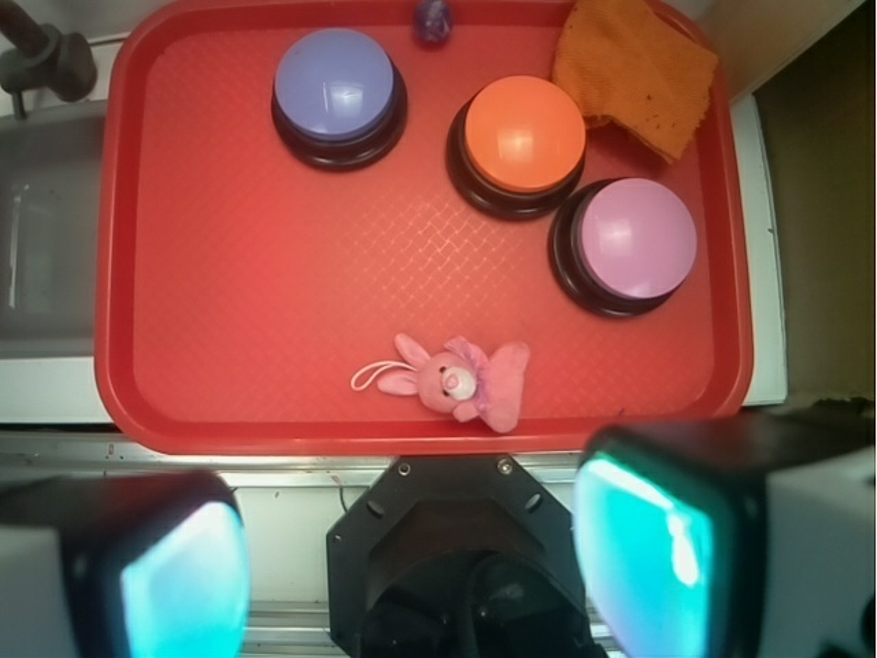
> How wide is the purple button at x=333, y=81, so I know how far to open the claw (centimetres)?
Around 7.0 cm, I'd say.
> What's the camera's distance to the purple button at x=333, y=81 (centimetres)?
Roughly 25.7 cm.
